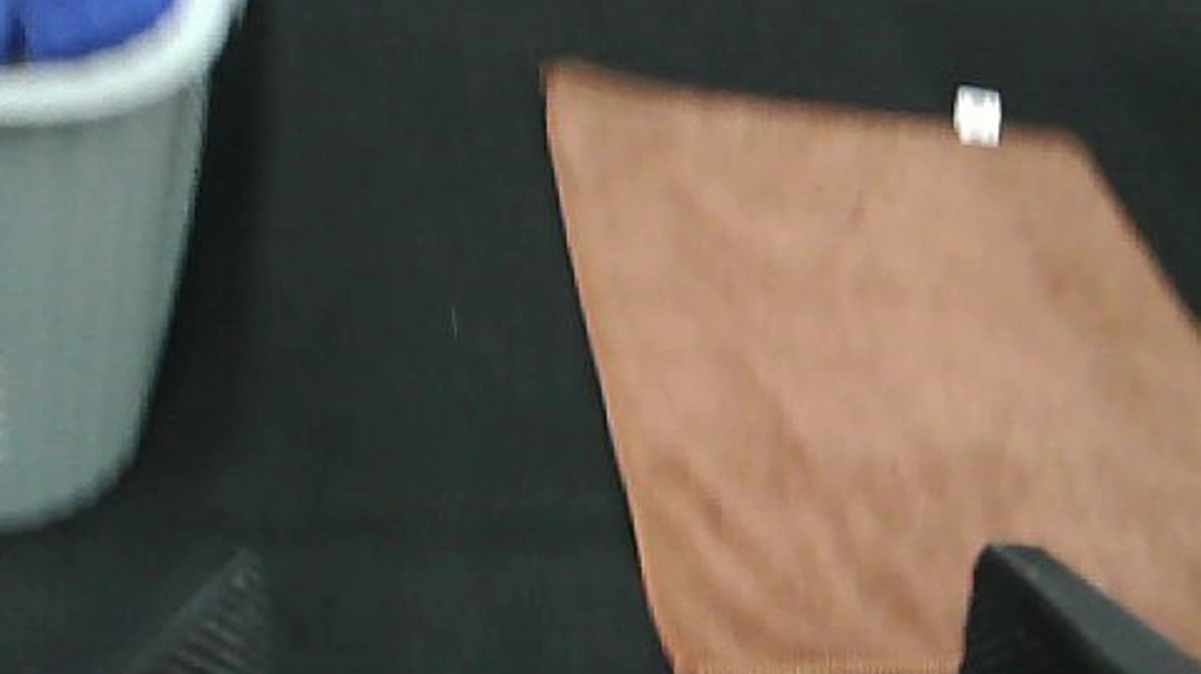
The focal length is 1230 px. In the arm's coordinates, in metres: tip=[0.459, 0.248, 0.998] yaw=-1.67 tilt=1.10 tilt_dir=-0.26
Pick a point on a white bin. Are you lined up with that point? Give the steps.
White bin: at (3, 203)
Going straight down, the gripper lands: below the image
Offset right in the image ≈ -0.099 m
Offset up in the image ≈ 0.135 m
Image right, in the arm's axes = (cos(yaw), sin(yaw)) = (cos(-1.67), sin(-1.67)) = (-0.099, -0.995)
Image up, in the arm's axes = (-sin(yaw), cos(yaw)) = (0.995, -0.099)
Move = offset right × image right + offset up × image up = -0.099 × (-0.099, -0.995) + 0.135 × (0.995, -0.099) = (0.144, 0.085) m
Target = tip + move = (0.459, 0.248) + (0.144, 0.085) = (0.603, 0.333) m
Length of the move = √(0.144² + 0.085²) = 0.167 m
Lined up (within 0.02 m)? 0.167 ≥ 0.02, so no
